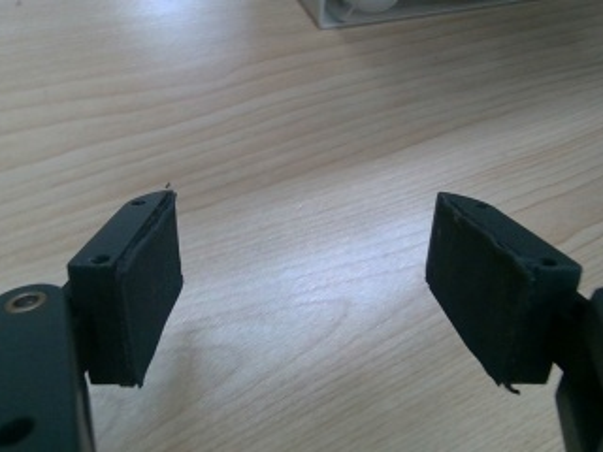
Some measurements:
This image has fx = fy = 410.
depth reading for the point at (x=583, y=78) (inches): 9.3
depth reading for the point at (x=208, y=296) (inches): 5.3
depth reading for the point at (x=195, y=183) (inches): 6.2
